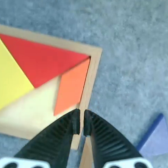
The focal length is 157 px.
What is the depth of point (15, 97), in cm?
17.3
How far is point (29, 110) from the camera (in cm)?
18.2
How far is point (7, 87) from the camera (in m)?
0.171
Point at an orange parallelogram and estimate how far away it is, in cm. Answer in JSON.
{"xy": [71, 87], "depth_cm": 17.0}
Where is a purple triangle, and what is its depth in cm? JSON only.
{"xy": [156, 140], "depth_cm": 18.4}
